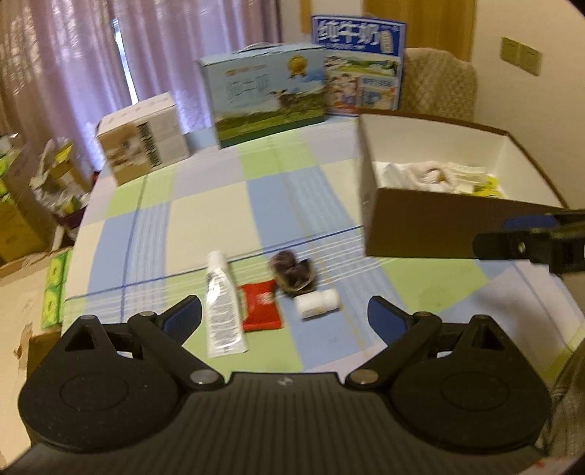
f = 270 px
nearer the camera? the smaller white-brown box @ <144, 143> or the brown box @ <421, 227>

brown box

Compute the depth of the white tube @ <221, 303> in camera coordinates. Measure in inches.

12.6

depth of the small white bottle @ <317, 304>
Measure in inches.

11.8

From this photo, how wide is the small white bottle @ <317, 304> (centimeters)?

2.8

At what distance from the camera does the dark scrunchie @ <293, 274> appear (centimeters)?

31.3

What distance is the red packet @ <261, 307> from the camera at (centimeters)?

30.6

